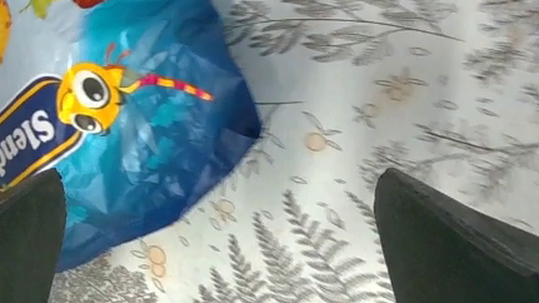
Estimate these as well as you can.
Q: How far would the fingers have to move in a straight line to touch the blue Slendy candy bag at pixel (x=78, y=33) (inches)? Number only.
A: 5.2
